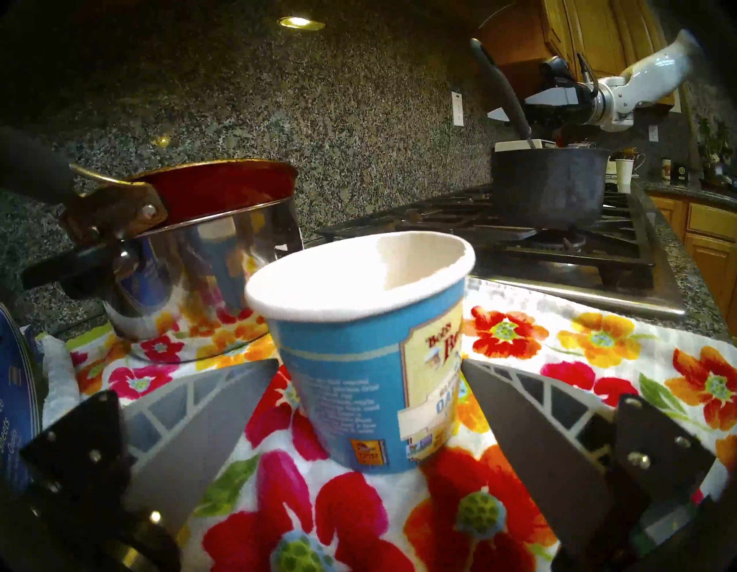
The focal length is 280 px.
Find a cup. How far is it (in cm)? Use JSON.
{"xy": [364, 312], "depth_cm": 6.8}
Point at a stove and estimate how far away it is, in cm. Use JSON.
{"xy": [610, 265], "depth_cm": 21.6}
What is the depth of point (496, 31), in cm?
82.9
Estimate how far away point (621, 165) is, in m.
1.009
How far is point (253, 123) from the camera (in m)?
0.448
